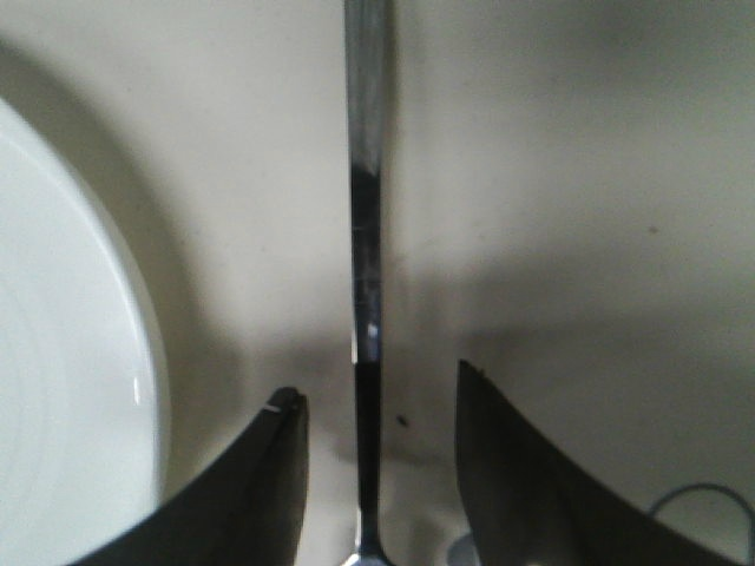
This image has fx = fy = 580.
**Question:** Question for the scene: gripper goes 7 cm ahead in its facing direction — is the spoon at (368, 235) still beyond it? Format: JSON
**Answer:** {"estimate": false}

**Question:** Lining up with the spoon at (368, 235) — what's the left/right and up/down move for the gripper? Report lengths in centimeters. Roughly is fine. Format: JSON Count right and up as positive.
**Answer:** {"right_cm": 0, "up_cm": 3}

